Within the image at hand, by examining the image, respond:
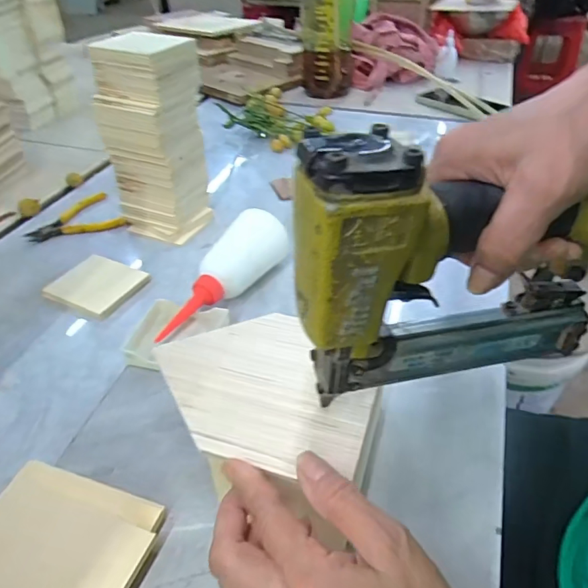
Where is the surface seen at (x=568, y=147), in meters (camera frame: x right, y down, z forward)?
(0.116, -0.062, 0.202)

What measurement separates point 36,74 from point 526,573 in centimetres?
102.4

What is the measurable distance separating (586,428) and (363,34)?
930 millimetres

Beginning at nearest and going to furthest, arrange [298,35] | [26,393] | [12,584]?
[12,584] < [26,393] < [298,35]

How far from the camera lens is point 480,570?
289mm

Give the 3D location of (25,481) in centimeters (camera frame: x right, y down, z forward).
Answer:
(-17.9, 12.5, 31.7)

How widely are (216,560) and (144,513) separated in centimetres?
9.7

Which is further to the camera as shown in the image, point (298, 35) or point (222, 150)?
point (298, 35)

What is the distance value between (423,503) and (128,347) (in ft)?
0.867

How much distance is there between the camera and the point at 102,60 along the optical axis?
0.477m

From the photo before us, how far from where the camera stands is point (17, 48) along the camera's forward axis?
817mm

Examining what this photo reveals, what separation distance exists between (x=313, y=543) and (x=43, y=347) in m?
0.351

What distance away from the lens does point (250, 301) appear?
482mm

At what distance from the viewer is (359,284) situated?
0.205 metres

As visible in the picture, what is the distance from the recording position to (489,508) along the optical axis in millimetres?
322

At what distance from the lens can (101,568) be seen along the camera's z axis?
0.903 ft

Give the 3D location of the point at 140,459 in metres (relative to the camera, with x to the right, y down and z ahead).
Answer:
(-0.112, 0.121, 0.348)

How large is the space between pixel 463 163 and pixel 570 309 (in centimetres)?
13.9

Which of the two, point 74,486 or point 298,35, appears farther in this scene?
point 298,35

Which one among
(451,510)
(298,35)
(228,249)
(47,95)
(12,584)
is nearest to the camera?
(12,584)

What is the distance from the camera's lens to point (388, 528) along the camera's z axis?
0.697 feet

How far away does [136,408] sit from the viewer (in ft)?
1.265

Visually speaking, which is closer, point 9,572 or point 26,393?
point 9,572
